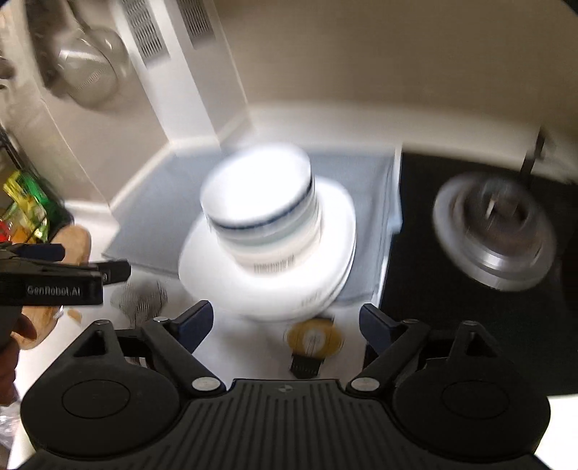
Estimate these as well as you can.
Prompt: Estimate the real-world distance between pixel (318, 139) and pixel (278, 61). Answer in a sentence.
Response: The distance is about 201 mm.

Prompt: Find which of pixel (251, 346) and pixel (231, 93) lies farther from the camera. Answer in a sentence.
Response: Pixel (231, 93) lies farther out.

Prompt: Where along the depth axis is pixel (335, 124), counting from the camera? Tell me briefly.
Response: About 540 mm from the camera.

Prompt: In this image, which is closer: pixel (278, 61) or pixel (324, 349)? Answer in a sentence.
Response: Pixel (324, 349) is closer to the camera.

Prompt: how far away is pixel (318, 139) from the camera in this shot
Tell me briefly.
Response: Somewhere near 533 mm.

Prompt: If I'm looking through this camera, how far away is pixel (283, 93)? Tell me briefly.
Response: Close to 544 mm.

Prompt: Please estimate how far pixel (231, 93) lies from pixel (324, 349). Tell me briefly.
Response: 557 mm

